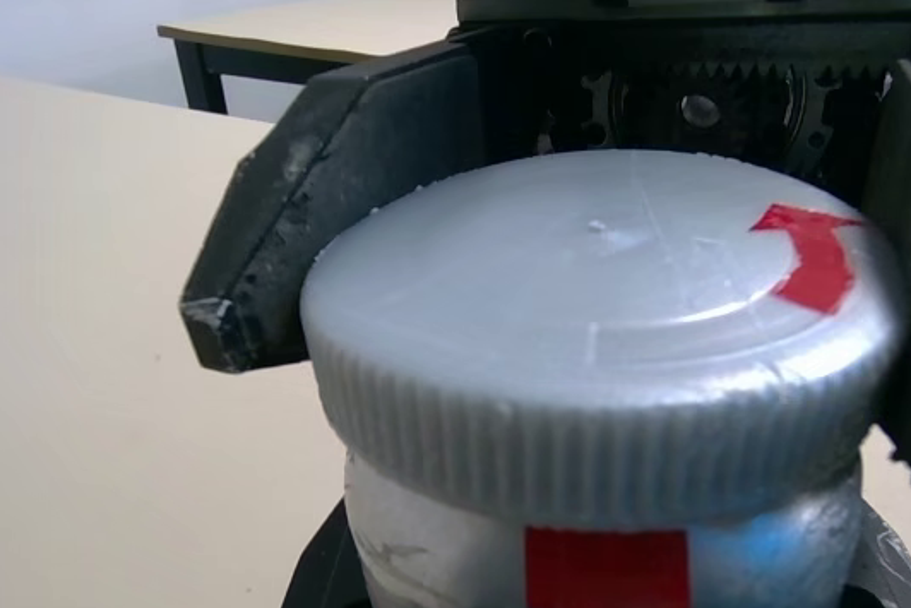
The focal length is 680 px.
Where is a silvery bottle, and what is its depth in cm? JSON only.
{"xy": [603, 569], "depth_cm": 6.3}
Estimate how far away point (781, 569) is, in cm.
6.7
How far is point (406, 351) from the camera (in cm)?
6.1
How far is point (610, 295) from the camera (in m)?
0.065
